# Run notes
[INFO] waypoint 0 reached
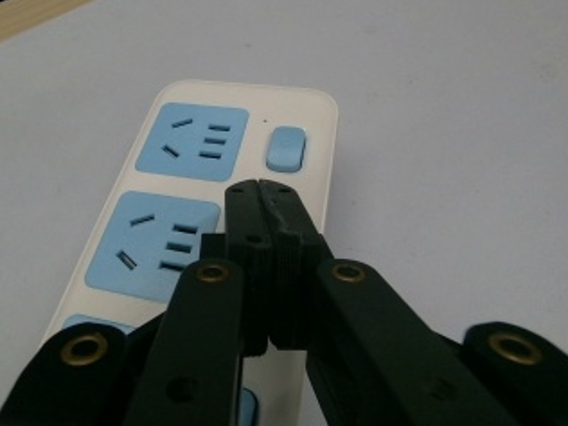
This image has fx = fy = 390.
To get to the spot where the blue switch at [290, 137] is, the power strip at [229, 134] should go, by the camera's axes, 2.0 cm right, 0.2 cm down and 0.6 cm back.
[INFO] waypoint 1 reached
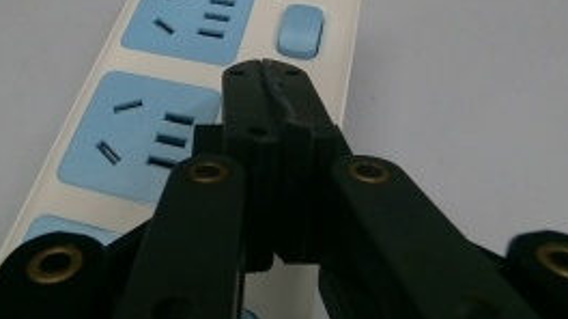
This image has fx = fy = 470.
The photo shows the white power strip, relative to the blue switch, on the left.
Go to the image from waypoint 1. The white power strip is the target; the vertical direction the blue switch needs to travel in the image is down.
